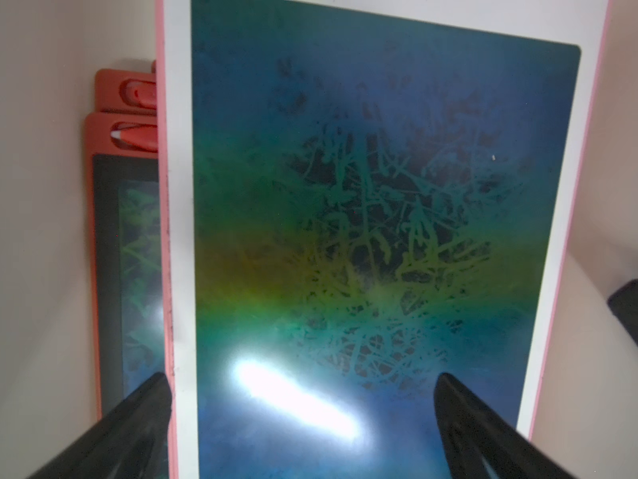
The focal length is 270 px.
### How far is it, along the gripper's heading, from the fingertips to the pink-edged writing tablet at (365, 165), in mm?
55 mm

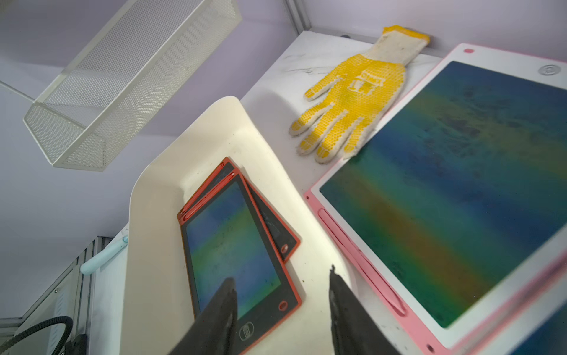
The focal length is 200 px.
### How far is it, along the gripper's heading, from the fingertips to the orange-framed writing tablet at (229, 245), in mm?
152 mm

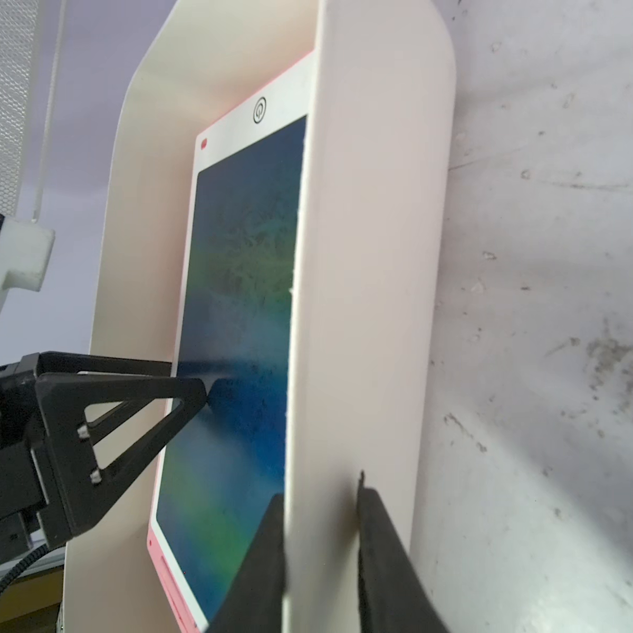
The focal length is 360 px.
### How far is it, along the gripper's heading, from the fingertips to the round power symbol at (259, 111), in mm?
145 mm

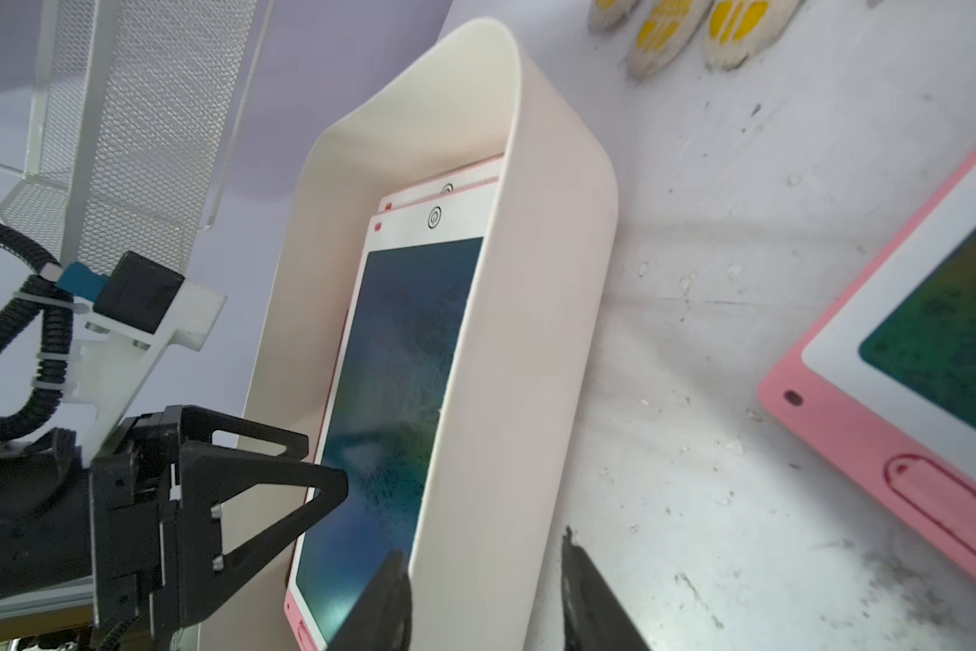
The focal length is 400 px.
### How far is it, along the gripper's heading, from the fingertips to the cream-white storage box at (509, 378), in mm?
48 mm

